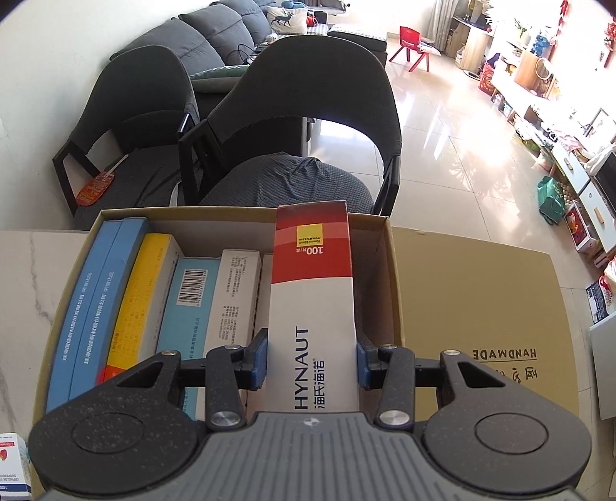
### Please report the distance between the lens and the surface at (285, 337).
12.1 cm

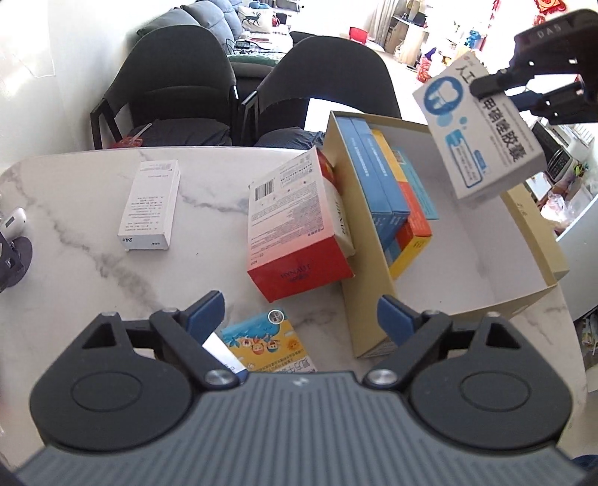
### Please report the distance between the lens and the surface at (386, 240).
29.5 cm

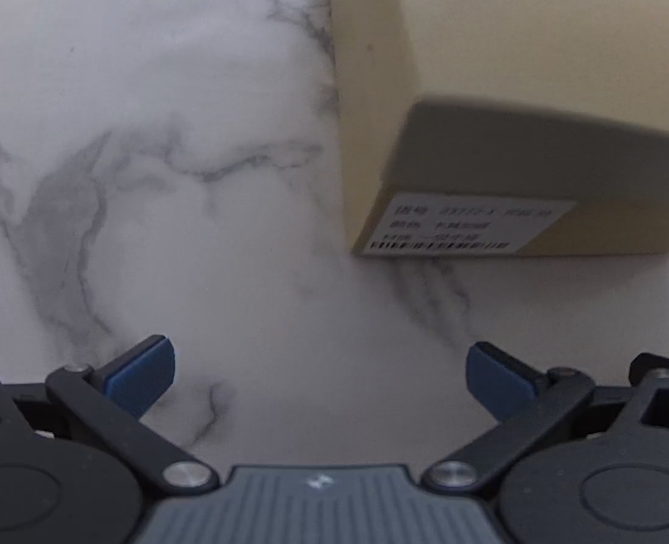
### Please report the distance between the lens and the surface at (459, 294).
21.9 cm

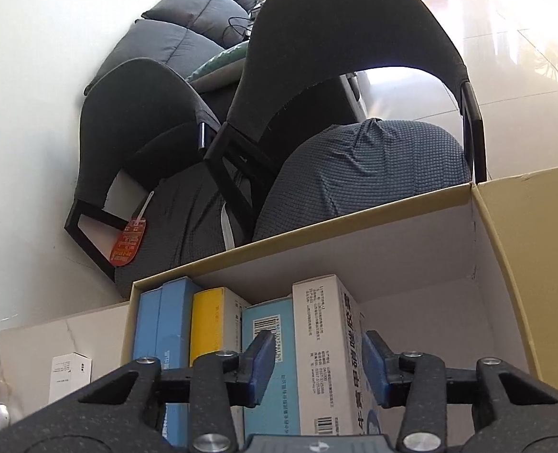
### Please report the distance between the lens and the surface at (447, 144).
71.3 cm

